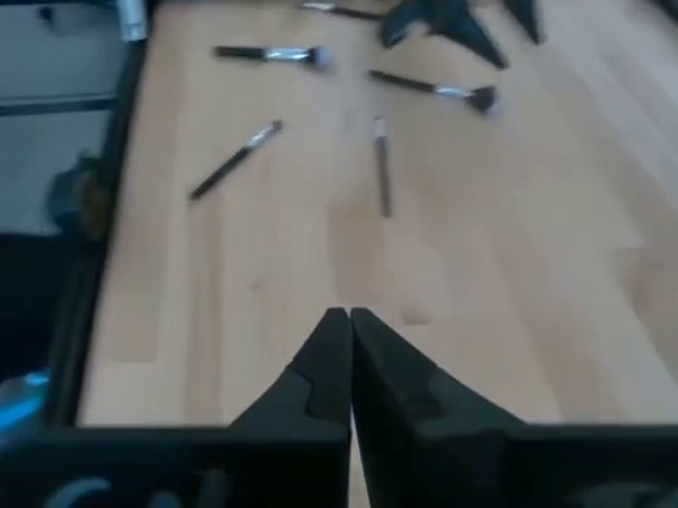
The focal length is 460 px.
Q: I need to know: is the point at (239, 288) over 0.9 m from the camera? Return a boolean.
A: false
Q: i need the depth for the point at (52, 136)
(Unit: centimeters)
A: 154.7 cm
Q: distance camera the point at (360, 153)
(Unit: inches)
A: 18.5 in
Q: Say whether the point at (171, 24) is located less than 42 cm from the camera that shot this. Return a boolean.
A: false
